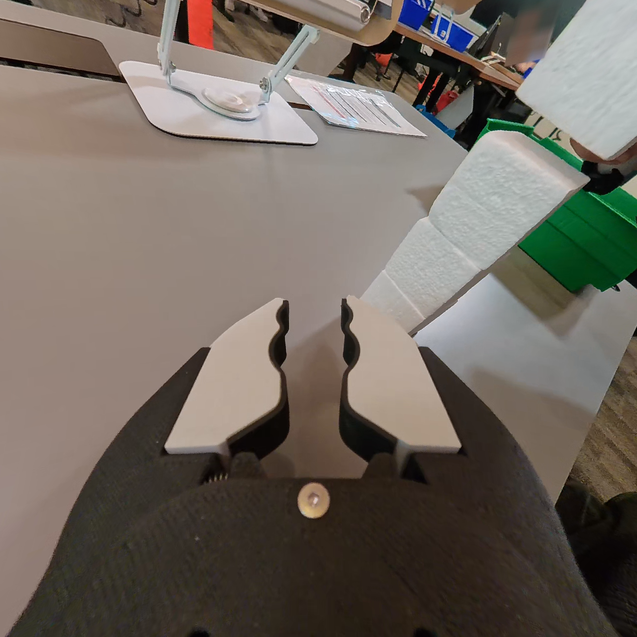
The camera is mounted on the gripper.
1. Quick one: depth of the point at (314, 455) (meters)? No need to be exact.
0.16 meters.
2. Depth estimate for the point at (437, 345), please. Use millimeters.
247 millimeters.
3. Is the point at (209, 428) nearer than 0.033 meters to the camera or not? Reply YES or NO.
NO.
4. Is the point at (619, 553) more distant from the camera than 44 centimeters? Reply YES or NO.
NO.
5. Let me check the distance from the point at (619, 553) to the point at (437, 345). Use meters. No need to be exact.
0.21 meters.
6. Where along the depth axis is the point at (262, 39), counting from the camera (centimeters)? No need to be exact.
305 centimeters.
